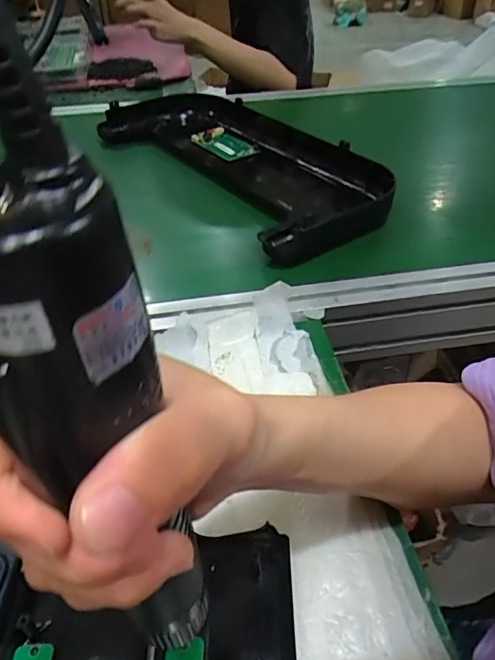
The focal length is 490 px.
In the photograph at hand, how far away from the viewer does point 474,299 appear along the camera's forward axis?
49.8 cm

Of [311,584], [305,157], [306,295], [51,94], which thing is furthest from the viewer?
[51,94]

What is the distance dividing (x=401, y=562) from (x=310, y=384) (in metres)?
0.143

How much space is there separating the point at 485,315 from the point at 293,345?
0.755 ft

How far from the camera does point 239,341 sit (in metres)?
0.430

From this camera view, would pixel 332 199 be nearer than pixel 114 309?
No

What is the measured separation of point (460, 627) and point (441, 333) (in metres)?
0.271

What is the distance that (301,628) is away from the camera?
26.2cm

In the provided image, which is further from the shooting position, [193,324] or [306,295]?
[306,295]

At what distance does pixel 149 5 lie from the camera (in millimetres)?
922

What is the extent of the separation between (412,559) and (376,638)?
5.5cm

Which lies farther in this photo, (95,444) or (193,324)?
(193,324)

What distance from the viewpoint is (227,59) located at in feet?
3.259

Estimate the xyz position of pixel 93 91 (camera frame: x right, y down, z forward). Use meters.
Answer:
(-0.304, -0.470, 0.972)

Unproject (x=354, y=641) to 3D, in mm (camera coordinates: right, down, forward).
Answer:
(56, 162, 257)

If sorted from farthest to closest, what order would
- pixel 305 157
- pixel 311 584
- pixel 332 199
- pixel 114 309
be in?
pixel 305 157 > pixel 332 199 > pixel 311 584 > pixel 114 309

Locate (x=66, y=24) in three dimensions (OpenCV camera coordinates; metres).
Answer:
(-0.532, -0.901, 1.452)

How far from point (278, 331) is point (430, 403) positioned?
0.171 m

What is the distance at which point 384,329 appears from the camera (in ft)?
1.653

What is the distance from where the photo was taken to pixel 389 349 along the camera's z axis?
528mm

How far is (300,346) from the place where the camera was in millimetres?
429

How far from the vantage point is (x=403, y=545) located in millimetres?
301

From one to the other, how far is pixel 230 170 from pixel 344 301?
0.313 m
